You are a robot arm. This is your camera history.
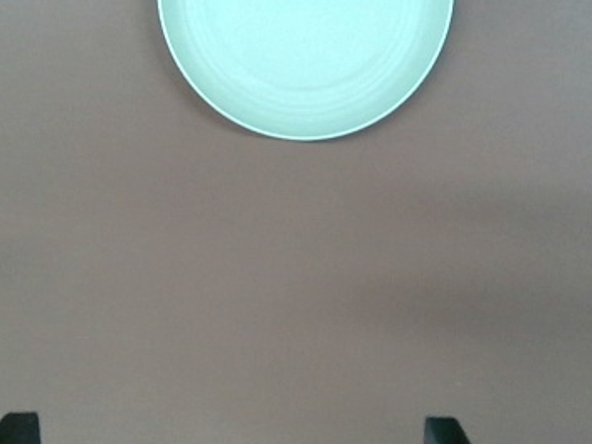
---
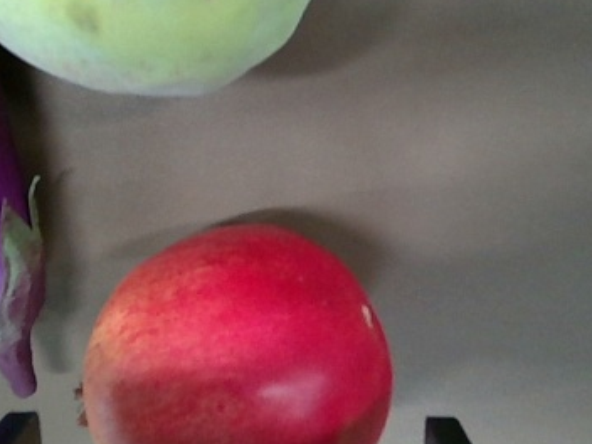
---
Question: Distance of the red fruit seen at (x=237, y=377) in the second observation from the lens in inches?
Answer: 6

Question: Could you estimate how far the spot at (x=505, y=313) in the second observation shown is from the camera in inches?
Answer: 8

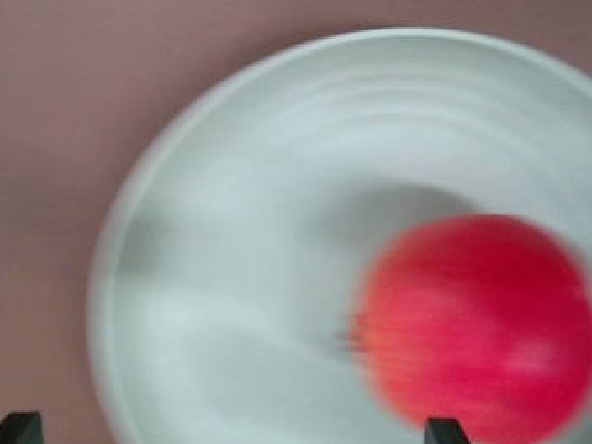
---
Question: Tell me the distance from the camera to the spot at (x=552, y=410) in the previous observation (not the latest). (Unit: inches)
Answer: 8

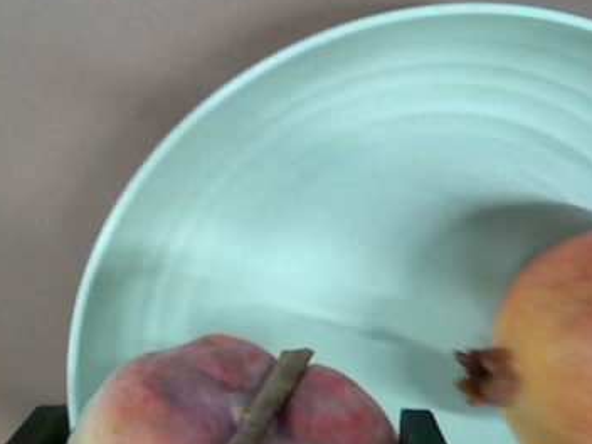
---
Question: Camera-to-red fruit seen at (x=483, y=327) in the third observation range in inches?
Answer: 8

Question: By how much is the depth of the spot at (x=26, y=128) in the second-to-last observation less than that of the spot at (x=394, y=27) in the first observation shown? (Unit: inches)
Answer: 10

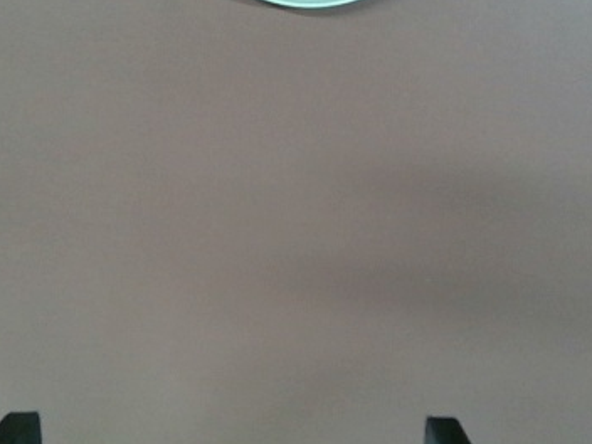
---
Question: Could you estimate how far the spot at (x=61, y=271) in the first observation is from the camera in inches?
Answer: 22

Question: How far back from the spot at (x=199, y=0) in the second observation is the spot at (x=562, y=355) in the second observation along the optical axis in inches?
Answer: 4

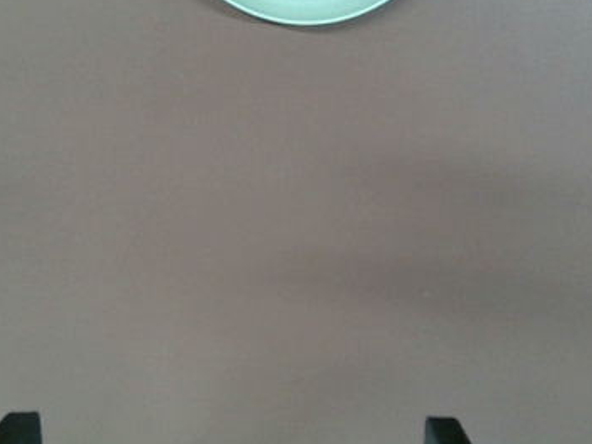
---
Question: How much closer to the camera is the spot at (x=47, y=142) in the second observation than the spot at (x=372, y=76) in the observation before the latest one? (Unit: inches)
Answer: 13

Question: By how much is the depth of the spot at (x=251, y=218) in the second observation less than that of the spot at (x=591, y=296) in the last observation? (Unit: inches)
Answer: 16

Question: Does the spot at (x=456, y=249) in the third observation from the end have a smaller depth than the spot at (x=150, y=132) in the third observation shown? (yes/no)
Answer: yes

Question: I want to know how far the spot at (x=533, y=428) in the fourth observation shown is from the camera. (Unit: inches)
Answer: 7

